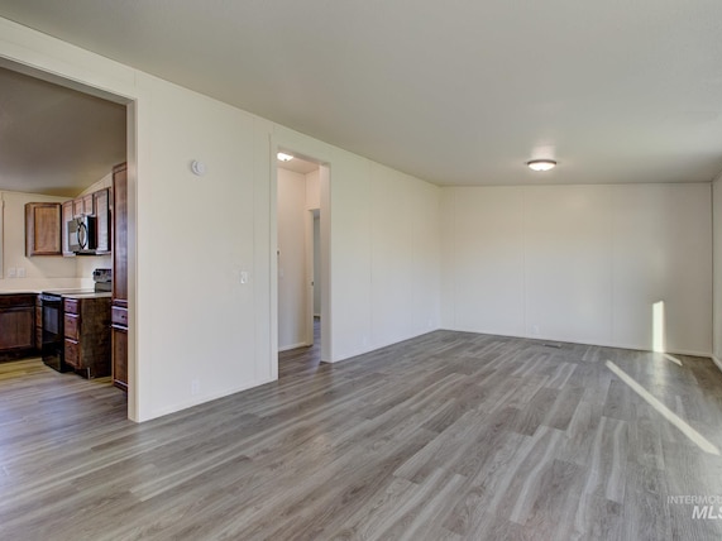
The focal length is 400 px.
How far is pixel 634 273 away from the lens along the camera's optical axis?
21.1 feet

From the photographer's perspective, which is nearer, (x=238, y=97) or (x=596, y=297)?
(x=238, y=97)

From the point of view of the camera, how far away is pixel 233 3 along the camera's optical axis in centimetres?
222

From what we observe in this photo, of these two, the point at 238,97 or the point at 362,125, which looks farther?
the point at 362,125

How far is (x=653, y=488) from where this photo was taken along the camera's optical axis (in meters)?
2.38

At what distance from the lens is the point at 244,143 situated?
13.0 feet

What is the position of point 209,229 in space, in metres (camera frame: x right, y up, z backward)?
(-1.40, 0.38, -3.64)

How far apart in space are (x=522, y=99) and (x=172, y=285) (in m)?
3.38

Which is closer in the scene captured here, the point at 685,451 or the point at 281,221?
the point at 685,451

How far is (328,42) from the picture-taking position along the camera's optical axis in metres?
2.61

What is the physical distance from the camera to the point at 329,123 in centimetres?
422

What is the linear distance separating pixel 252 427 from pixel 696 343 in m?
6.57

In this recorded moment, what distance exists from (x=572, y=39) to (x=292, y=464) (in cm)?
322

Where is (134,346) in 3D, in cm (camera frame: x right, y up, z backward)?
(-180, -61, -315)

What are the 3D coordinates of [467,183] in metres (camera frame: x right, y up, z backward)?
(1.94, 1.59, -7.37)

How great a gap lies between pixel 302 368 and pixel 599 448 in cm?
317

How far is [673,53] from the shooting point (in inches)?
104

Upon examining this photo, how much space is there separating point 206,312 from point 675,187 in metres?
6.99

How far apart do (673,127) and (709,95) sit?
0.75 metres

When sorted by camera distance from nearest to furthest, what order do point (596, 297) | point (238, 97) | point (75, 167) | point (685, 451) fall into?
1. point (685, 451)
2. point (238, 97)
3. point (75, 167)
4. point (596, 297)

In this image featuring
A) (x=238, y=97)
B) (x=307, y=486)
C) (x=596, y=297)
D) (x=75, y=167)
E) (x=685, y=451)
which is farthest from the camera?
(x=596, y=297)

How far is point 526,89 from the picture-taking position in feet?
10.6

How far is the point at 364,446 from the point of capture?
285cm
